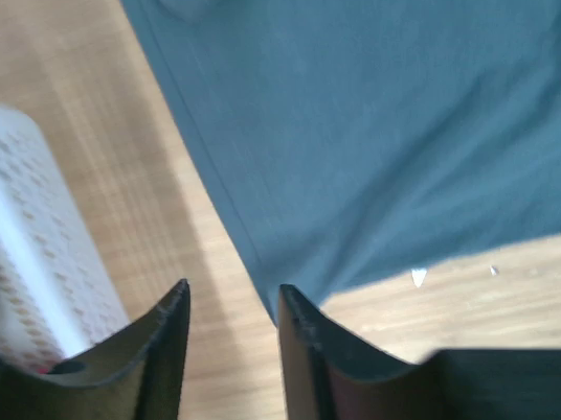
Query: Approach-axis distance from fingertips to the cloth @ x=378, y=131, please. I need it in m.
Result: I'd say 0.11 metres.
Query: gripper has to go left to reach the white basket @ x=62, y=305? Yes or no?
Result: yes
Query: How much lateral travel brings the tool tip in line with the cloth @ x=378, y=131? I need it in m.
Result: Maybe 0.08 metres to the right.
